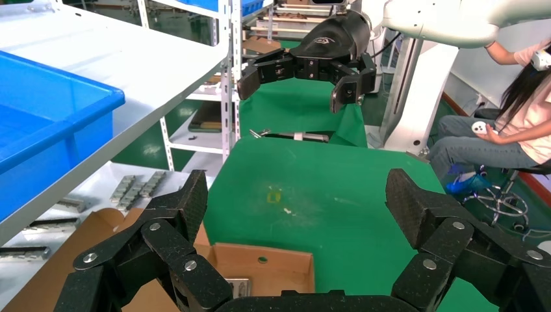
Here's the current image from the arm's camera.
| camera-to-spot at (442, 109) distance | 3.20 meters |
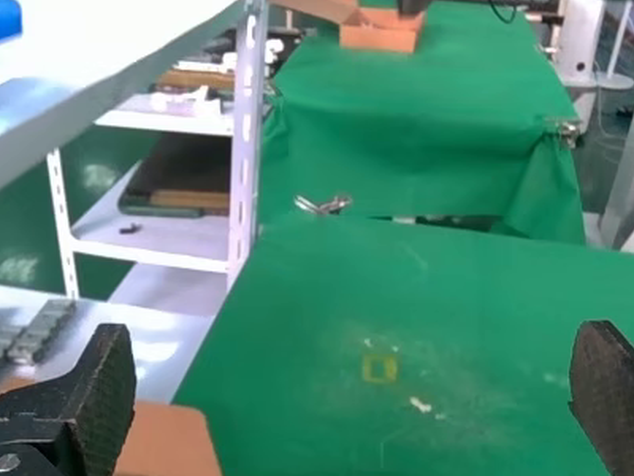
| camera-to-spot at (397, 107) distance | 1.27 meters |
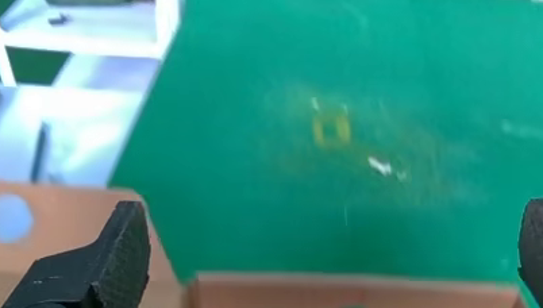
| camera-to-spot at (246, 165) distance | 0.45 meters |
